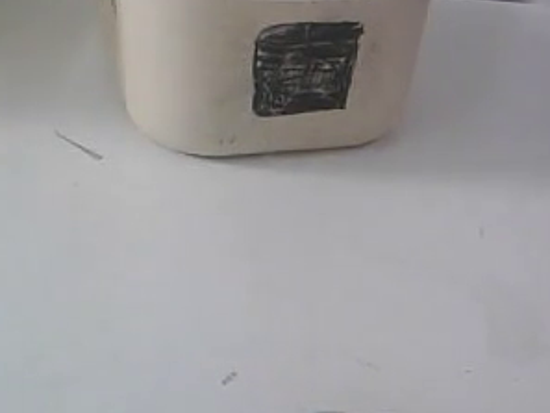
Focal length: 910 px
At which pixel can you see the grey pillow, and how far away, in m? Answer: I can't see the grey pillow here.
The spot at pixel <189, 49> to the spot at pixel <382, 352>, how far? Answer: 0.177 m.
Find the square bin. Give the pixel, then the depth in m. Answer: <199, 34>, 0.440 m
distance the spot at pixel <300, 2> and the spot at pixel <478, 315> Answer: 0.166 m.
